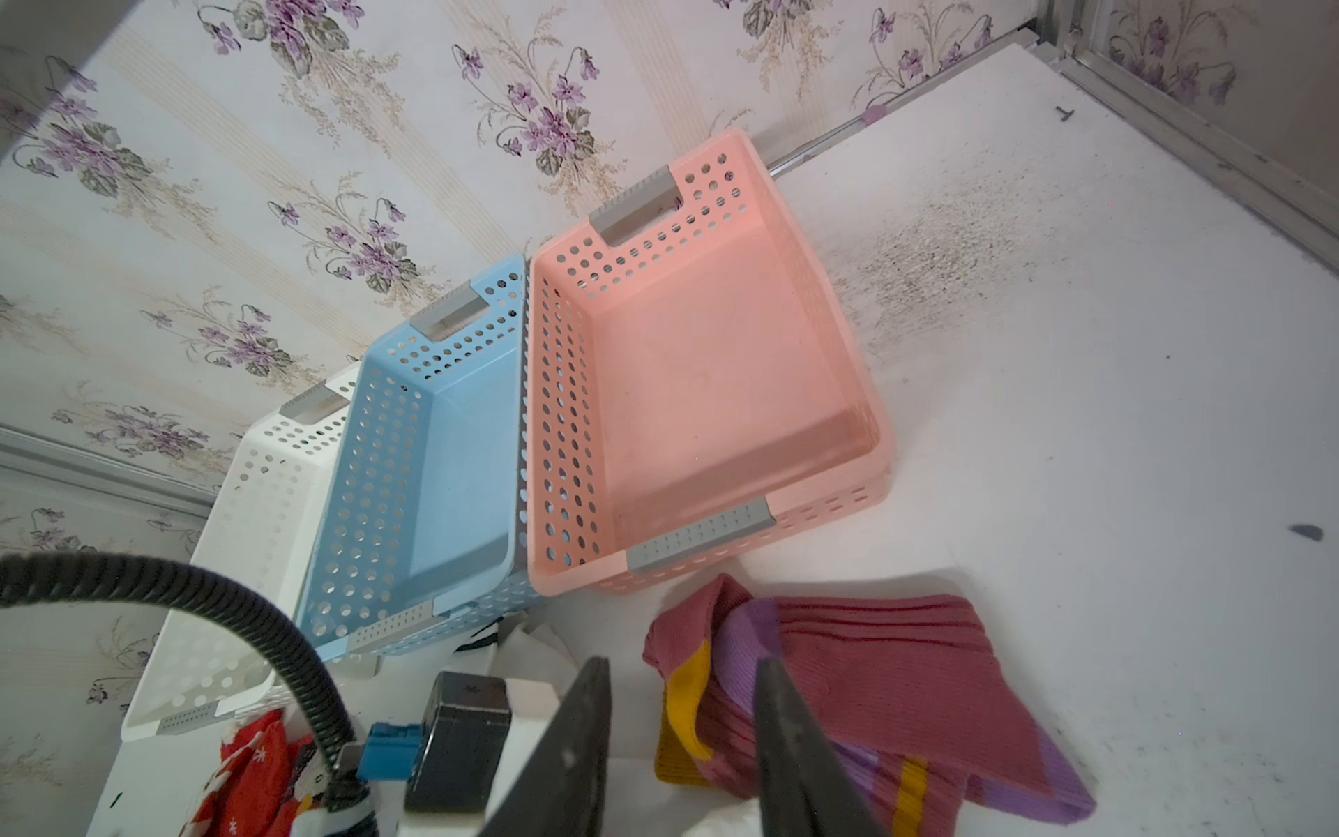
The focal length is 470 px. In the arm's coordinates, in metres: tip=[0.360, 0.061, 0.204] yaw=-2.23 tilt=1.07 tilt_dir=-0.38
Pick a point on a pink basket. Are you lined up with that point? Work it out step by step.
Pink basket: pixel (708, 428)
Spot straight below the gripper: (830, 703)
Error right in the picture ≈ -0.068 m
Error up in the picture ≈ 0.170 m
Picture right, in the arm's axes = (cos(yaw), sin(yaw)) = (cos(-2.23), sin(-2.23)) = (-0.612, -0.790)
Picture up, in the arm's axes = (-sin(yaw), cos(yaw)) = (0.790, -0.612)
Move = error right × picture right + error up × picture up = -0.068 × (-0.612, -0.790) + 0.170 × (0.790, -0.612) = (0.176, -0.050) m
Goal = tip + move = (0.360, 0.061) + (0.176, -0.050) = (0.536, 0.011) m
Length of the move = √(0.176² + (-0.050)²) = 0.183 m
Lined up (within 0.02 m)? 0.183 ≥ 0.02, so no
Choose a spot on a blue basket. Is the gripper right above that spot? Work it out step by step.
Blue basket: pixel (415, 573)
Spot straight below the gripper: (830, 703)
Error right in the picture ≈ -0.365 m
Error up in the picture ≈ 0.098 m
Picture right, in the arm's axes = (cos(yaw), sin(yaw)) = (cos(-2.23), sin(-2.23)) = (-0.612, -0.790)
Picture up, in the arm's axes = (-sin(yaw), cos(yaw)) = (0.790, -0.612)
Move = error right × picture right + error up × picture up = -0.365 × (-0.612, -0.790) + 0.098 × (0.790, -0.612) = (0.301, 0.228) m
Goal = tip + move = (0.360, 0.061) + (0.301, 0.228) = (0.661, 0.289) m
Length of the move = √(0.301² + 0.228²) = 0.378 m
Lined up (within 0.02 m)? 0.378 ≥ 0.02, so no
